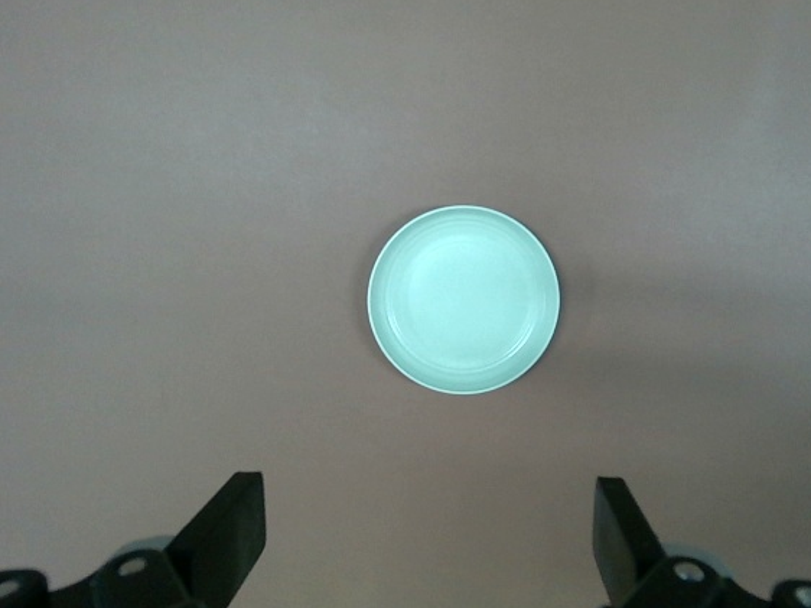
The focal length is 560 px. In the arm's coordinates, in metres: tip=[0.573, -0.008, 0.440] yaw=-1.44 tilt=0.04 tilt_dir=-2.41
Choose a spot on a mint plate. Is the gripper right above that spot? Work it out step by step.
Mint plate: pixel (465, 301)
Where the gripper would land: (447, 301)
Offset right in the image ≈ 0.019 m
Offset up in the image ≈ 0.000 m
Image right, in the arm's axes = (cos(yaw), sin(yaw)) = (cos(-1.44), sin(-1.44)) = (0.130, -0.991)
Image up, in the arm's axes = (-sin(yaw), cos(yaw)) = (0.991, 0.130)
Move = offset right × image right + offset up × image up = 0.019 × (0.130, -0.991) + 0.000 × (0.991, 0.130) = (0.002, -0.019) m
Goal = tip + move = (0.573, -0.008) + (0.002, -0.019) = (0.575, -0.027) m
Length of the move = √(0.002² + (-0.019)²) = 0.019 m
Lined up (within 0.02 m)? 0.019 < 0.02, so yes
